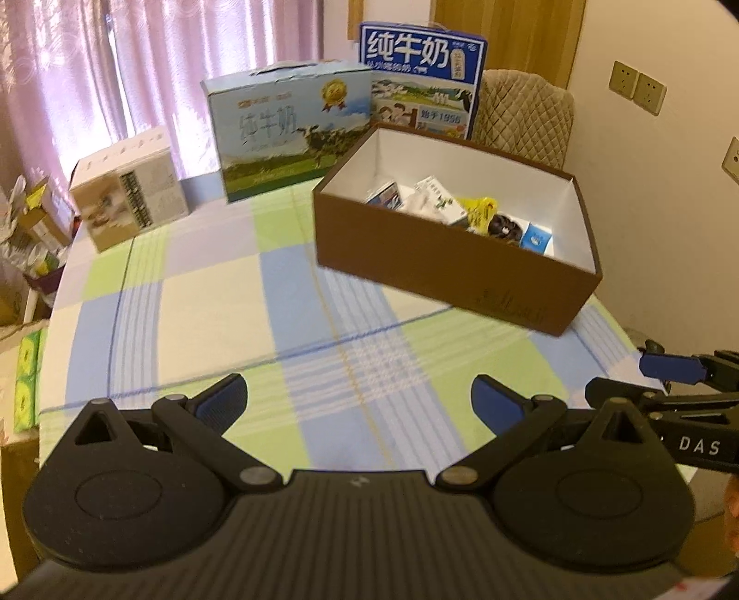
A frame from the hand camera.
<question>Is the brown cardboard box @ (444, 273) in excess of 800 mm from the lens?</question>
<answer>No.</answer>
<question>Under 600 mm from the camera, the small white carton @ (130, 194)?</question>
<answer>Yes.</answer>
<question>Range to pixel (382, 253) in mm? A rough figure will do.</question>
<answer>404 mm.</answer>
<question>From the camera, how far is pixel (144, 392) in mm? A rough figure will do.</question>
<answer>327 mm.</answer>
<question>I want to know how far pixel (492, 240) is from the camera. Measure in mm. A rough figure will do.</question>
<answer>333 mm.</answer>
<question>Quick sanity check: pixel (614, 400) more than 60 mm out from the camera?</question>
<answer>Yes.</answer>
